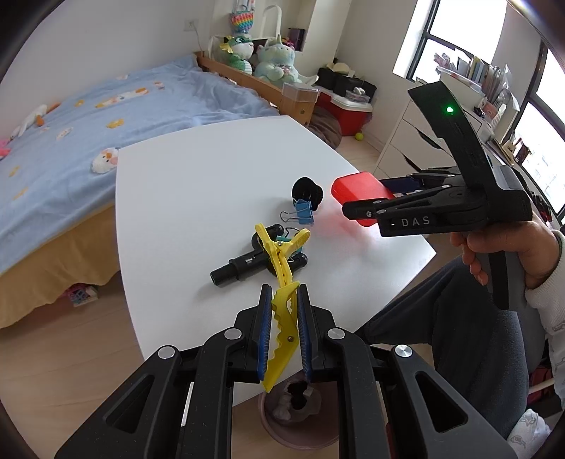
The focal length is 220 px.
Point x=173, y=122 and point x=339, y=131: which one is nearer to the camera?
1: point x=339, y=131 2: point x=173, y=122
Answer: 2
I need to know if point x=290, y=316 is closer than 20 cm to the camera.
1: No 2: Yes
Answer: 2
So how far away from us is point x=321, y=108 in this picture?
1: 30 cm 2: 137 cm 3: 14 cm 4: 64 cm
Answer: 2
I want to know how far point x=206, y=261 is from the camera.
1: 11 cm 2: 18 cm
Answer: 2
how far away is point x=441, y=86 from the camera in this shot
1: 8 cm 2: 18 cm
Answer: 1
